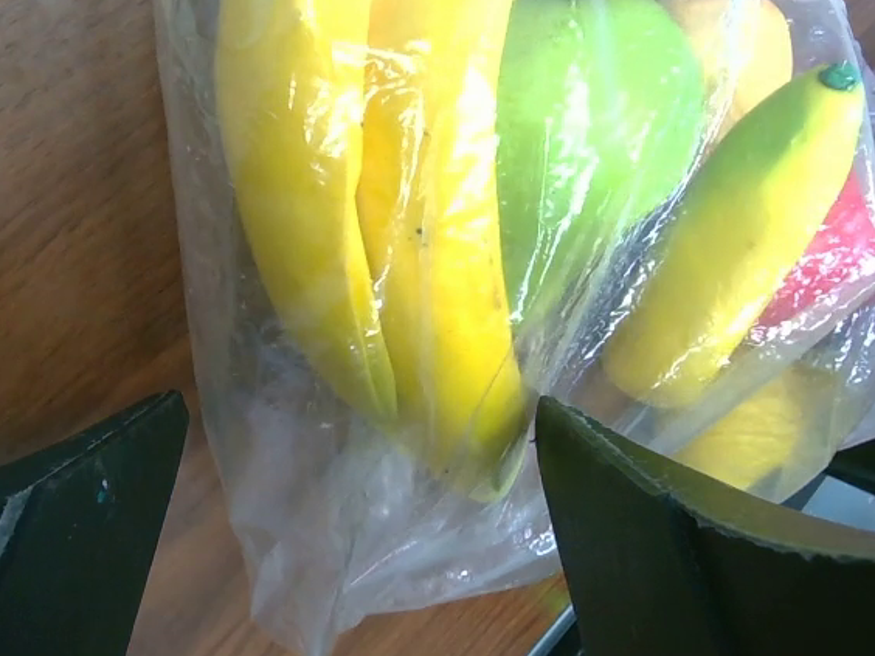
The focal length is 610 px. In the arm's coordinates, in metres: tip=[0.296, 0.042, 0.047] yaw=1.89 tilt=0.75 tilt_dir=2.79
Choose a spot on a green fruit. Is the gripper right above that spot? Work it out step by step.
Green fruit: at (599, 106)
Spot straight below the gripper: (358, 410)
Offset right in the picture ≈ 0.050 m
Offset up in the picture ≈ 0.071 m
Picture right, in the arm's axes = (cos(yaw), sin(yaw)) = (cos(1.89), sin(1.89)) = (-0.314, 0.949)
Picture up, in the arm's axes = (-sin(yaw), cos(yaw)) = (-0.949, -0.314)
Move = offset right · picture right + offset up · picture up = 0.050 · (-0.314, 0.949) + 0.071 · (-0.949, -0.314) = (-0.083, 0.025) m
Goal = tip + move = (0.296, 0.042) + (-0.083, 0.025) = (0.213, 0.067) m
Distance to move = √((-0.083)² + 0.025²) = 0.087 m
Lined up (within 0.02 m)? 0.087 ≥ 0.02, so no
